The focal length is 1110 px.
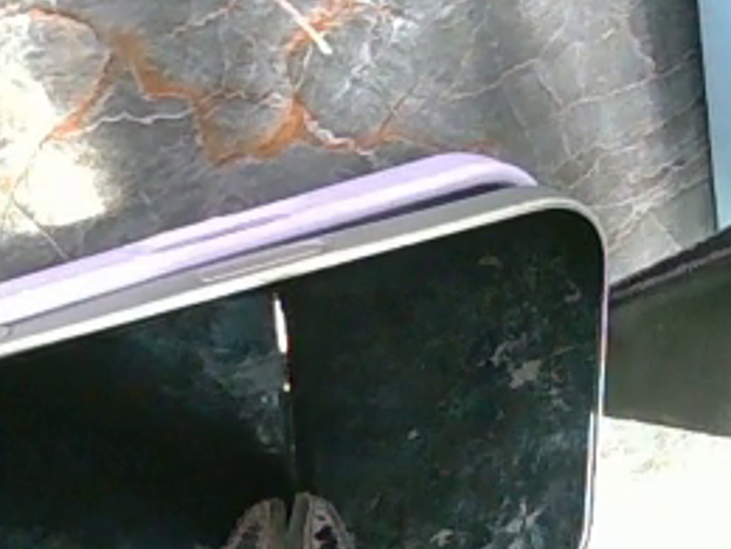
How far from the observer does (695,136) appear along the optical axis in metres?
0.200

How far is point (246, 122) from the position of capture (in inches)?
5.97

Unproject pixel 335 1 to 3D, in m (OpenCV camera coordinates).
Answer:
(-0.004, -0.037, 0.154)

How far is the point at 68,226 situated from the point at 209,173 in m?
0.021

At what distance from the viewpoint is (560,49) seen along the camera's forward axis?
0.178m

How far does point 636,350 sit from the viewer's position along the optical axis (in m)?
0.170

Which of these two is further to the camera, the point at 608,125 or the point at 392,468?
the point at 608,125

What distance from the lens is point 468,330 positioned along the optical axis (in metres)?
0.157

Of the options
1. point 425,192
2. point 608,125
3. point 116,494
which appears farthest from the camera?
point 608,125

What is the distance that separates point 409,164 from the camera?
166 millimetres

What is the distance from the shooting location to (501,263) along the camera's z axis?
156mm

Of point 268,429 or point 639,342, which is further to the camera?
point 639,342

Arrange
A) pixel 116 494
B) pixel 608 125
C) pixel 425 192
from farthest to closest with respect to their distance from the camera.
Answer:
pixel 608 125 > pixel 425 192 > pixel 116 494

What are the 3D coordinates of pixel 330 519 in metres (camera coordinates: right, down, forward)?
(-0.004, 0.030, 0.131)

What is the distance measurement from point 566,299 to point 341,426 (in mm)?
38

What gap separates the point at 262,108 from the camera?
0.500ft

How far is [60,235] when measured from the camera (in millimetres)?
141

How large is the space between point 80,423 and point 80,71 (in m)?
0.044

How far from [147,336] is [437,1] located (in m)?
0.065

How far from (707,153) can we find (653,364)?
0.165 feet

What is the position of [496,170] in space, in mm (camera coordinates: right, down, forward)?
(20, -15, 172)

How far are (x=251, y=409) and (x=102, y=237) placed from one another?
0.098ft
